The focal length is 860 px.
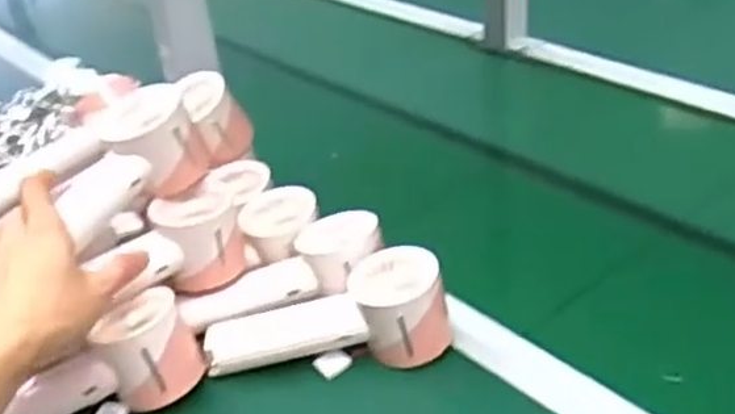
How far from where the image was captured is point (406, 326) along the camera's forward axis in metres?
0.581

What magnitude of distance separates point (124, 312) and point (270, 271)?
119 mm

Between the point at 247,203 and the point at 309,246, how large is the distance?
8.9 cm

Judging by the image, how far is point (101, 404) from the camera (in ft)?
1.959

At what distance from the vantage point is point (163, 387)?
57.4 cm

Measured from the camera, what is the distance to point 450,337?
0.613 metres

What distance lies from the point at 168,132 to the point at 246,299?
0.138 meters

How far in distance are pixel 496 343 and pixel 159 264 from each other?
0.822 feet

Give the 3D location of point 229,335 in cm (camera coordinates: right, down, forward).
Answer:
(-9.8, 9.2, 60.9)

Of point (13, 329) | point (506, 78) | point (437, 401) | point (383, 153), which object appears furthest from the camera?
point (506, 78)

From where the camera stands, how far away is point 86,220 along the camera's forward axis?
0.591 meters

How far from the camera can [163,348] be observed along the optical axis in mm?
573

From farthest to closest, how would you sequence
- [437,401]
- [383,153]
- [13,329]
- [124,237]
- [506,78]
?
[506,78]
[383,153]
[124,237]
[437,401]
[13,329]

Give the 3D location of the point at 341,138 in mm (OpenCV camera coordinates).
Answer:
(-27, -71, 887)

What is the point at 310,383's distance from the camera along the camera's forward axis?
609 millimetres

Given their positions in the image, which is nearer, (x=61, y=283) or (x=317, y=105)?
(x=61, y=283)

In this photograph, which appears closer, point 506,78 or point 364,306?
point 364,306

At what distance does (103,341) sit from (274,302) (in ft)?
0.416

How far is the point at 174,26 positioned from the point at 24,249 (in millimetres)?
361

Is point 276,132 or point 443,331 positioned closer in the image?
point 443,331

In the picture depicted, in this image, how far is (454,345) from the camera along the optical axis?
61.9 centimetres

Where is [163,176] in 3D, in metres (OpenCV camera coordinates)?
(-0.152, -0.022, 0.637)

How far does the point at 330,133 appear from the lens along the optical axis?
0.892 m
